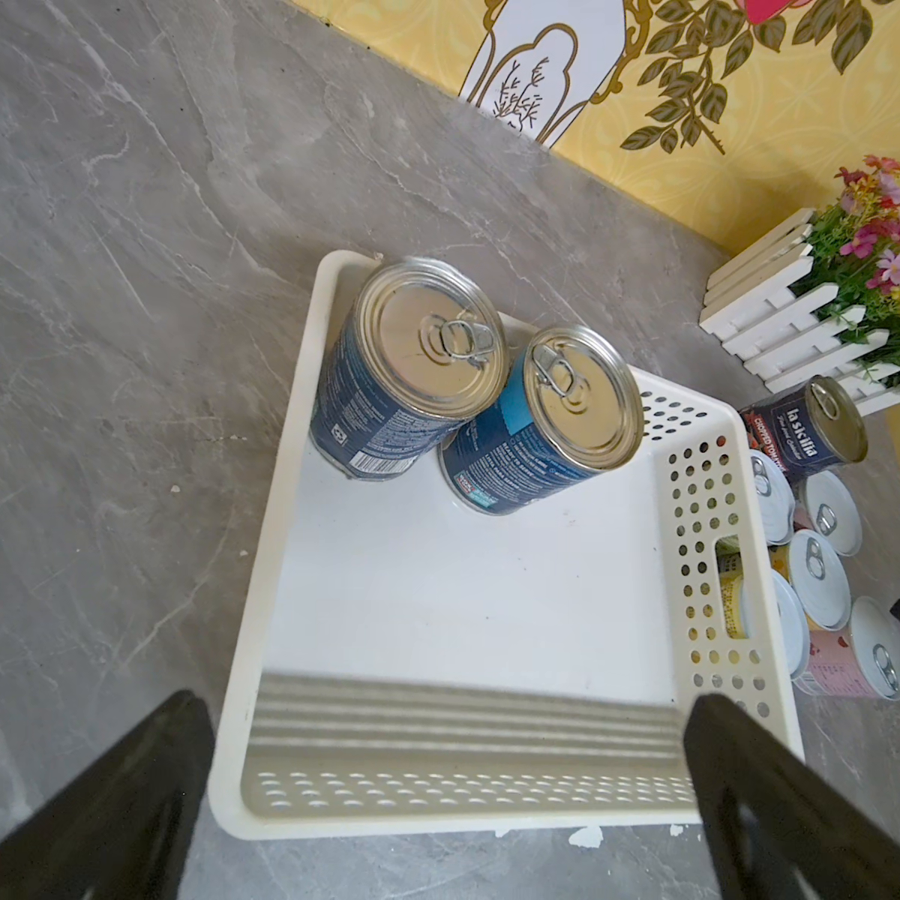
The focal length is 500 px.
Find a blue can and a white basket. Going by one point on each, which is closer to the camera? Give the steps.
Blue can: pixel (559, 433), depth ~ 27.2 cm
White basket: pixel (473, 667), depth ~ 32.2 cm
Compare the depths: 27.2 < 32.2
Closer to the camera: blue can
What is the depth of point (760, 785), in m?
0.073
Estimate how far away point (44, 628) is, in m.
0.238
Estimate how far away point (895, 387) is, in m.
0.522
